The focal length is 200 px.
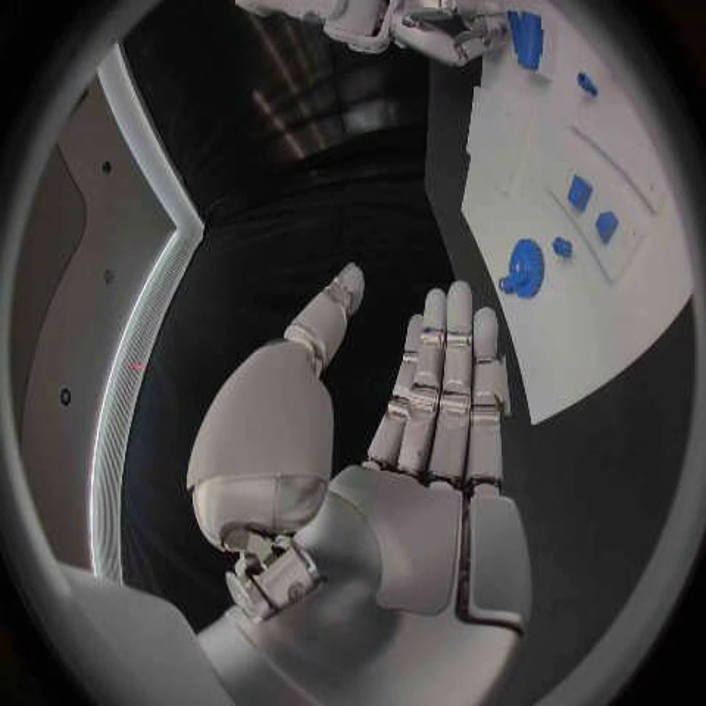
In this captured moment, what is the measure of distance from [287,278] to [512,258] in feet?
2.75

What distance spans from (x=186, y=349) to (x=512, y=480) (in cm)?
131.6

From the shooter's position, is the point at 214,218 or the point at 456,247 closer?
the point at 456,247

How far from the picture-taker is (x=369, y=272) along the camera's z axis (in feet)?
2.56

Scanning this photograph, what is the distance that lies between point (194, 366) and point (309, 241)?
0.74 metres

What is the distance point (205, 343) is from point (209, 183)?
111.7 centimetres

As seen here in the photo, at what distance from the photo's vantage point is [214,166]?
3.308 ft

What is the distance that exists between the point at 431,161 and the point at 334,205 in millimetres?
618

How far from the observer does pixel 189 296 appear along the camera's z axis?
1008 mm

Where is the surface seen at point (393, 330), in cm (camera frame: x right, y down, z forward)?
(12.7, -6.4, 67.7)

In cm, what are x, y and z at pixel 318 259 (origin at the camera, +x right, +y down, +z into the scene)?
(-16.8, -33.7, 85.4)

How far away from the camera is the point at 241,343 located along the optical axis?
77.1 centimetres

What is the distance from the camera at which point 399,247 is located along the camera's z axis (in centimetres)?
80.3

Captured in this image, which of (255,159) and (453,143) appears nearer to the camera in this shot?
(453,143)

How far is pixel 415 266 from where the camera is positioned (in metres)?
0.76

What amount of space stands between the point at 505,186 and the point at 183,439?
1186 mm

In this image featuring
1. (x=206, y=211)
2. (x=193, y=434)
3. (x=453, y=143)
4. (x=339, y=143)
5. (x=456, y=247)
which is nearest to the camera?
(x=453, y=143)

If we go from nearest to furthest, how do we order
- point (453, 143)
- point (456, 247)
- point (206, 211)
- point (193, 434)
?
point (453, 143) < point (456, 247) < point (193, 434) < point (206, 211)

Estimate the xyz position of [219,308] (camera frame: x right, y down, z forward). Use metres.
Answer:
(-0.696, -0.187, 0.884)

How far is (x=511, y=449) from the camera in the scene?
264 millimetres

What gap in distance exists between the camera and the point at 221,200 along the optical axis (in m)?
1.18

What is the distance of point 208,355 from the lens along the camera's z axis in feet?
2.60

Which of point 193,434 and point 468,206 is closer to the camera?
point 468,206
